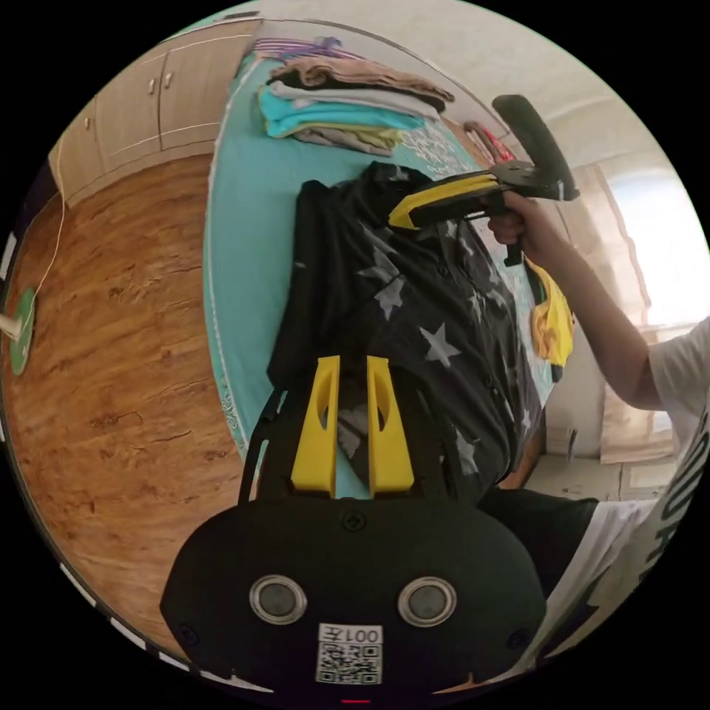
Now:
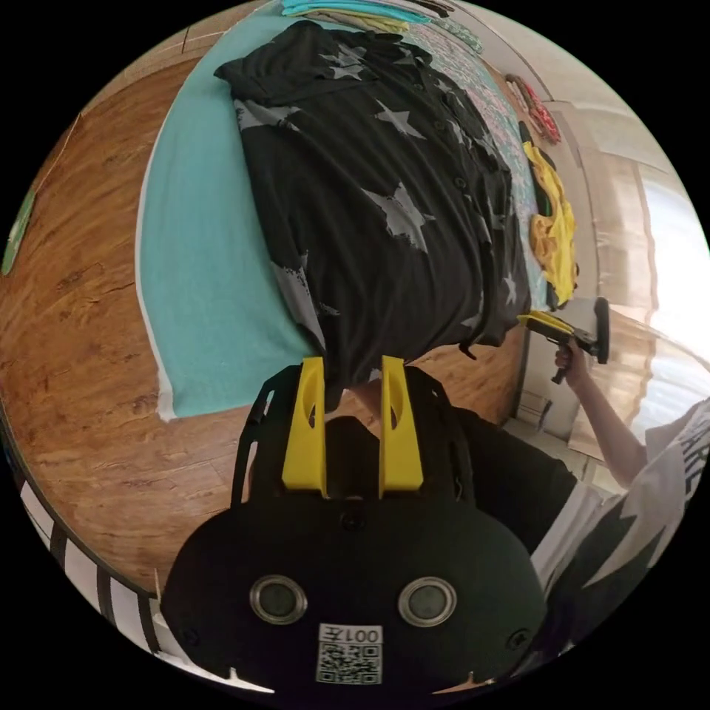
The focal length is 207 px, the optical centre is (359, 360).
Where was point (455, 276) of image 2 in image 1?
[490, 468]
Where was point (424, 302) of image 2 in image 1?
[473, 497]
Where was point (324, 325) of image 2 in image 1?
hidden
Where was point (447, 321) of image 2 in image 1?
[485, 492]
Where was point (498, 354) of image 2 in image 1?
hidden
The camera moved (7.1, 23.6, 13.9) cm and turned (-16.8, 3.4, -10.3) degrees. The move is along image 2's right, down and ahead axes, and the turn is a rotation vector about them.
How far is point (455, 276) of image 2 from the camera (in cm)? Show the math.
Same point in image 1: (490, 468)
Lens distortion: too large to triangulate
Depth by eye ≈ 22.2 cm
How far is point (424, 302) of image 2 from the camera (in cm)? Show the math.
Same point in image 1: (473, 497)
Lens distortion: too large to triangulate
Depth by eye ≈ 21.2 cm
